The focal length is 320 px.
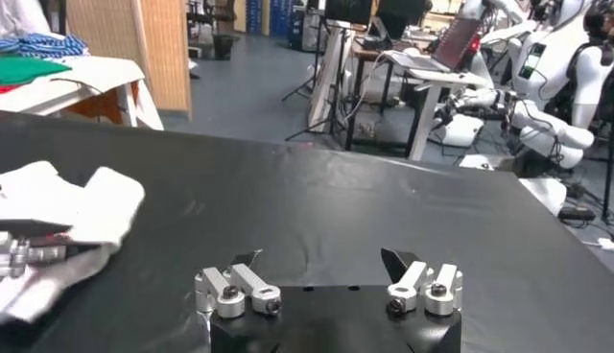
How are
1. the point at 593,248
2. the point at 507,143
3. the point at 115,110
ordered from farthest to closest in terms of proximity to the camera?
the point at 507,143 > the point at 593,248 > the point at 115,110

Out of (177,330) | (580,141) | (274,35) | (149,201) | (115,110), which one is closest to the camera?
(177,330)

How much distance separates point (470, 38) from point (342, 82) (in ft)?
3.576

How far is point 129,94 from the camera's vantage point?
1.227m

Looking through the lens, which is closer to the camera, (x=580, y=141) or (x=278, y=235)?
(x=278, y=235)

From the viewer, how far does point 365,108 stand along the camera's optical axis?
3.477m

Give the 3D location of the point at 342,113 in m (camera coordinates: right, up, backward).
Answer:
(0.269, 0.545, -2.542)

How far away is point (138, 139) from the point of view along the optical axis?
2.133 feet

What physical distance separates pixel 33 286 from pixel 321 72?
274.0 centimetres

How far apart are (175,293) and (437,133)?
2820mm

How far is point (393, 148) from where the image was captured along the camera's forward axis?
2.618 metres

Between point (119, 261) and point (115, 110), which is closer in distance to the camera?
point (119, 261)

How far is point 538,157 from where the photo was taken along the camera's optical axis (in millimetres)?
1858

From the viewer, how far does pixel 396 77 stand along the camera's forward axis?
3.940 meters

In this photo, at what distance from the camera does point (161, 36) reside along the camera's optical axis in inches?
89.58

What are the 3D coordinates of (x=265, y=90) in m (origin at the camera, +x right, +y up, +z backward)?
(-0.518, 1.084, -3.768)

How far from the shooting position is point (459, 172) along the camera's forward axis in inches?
26.07

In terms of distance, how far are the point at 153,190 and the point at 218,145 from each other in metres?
0.187

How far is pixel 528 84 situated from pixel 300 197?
157.3cm

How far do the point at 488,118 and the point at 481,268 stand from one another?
3.700ft

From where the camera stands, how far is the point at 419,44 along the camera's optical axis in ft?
9.402

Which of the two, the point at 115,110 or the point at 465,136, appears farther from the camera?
the point at 465,136

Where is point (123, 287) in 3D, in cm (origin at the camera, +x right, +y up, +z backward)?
(-21.0, -12.0, -35.5)
